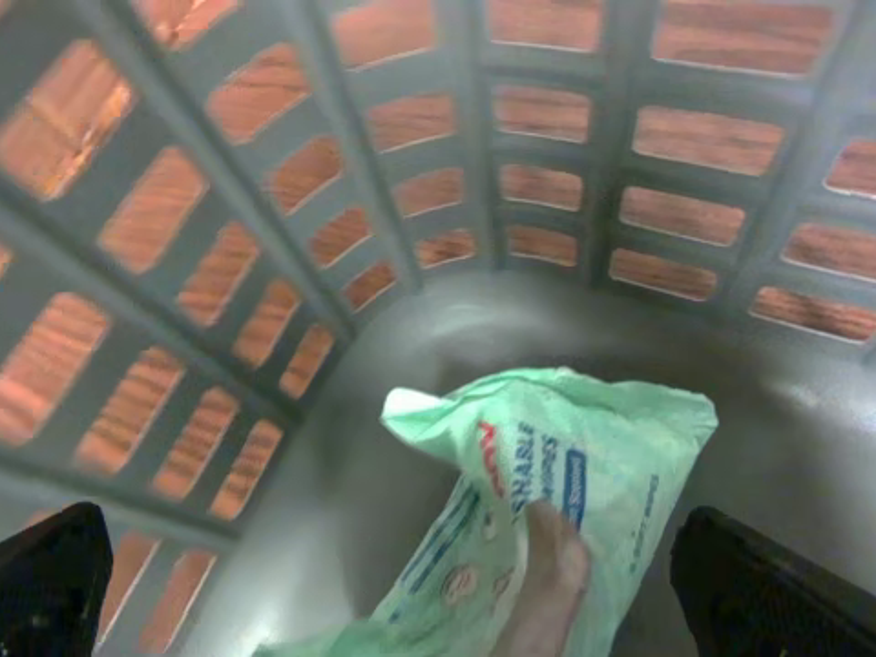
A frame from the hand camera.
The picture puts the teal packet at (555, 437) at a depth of 5 inches.
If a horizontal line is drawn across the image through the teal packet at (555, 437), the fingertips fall below it.
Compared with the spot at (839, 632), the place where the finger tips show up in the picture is higher.
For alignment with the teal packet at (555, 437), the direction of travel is right.
